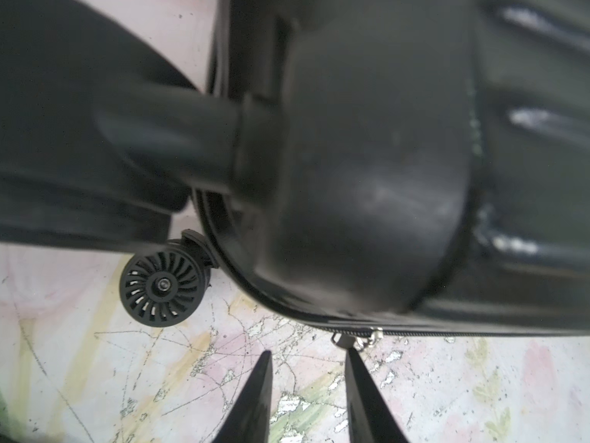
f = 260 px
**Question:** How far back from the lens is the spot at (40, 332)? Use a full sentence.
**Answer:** The depth of the spot at (40, 332) is 0.191 m.

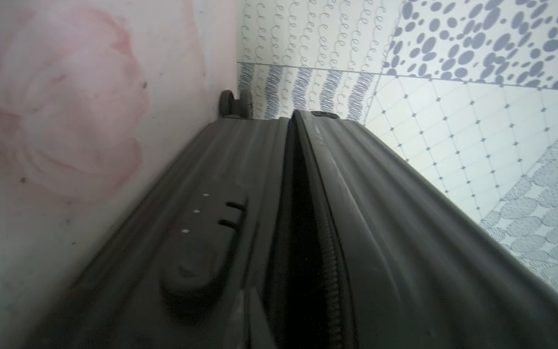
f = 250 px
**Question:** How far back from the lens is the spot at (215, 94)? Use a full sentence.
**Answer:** The depth of the spot at (215, 94) is 0.342 m.

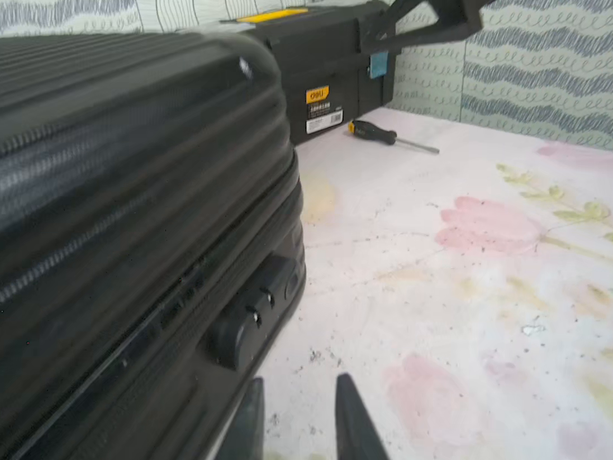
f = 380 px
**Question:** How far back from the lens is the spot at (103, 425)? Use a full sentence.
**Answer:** The depth of the spot at (103, 425) is 0.161 m.

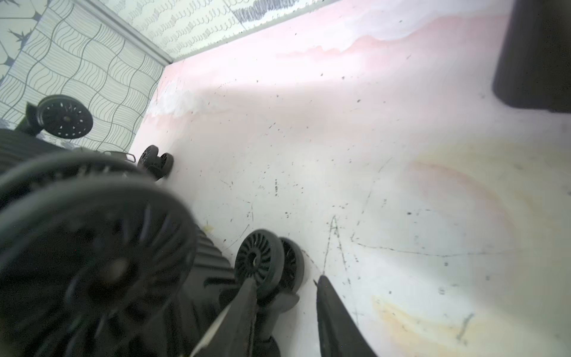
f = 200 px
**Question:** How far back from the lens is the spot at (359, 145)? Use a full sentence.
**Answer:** The depth of the spot at (359, 145) is 0.189 m.

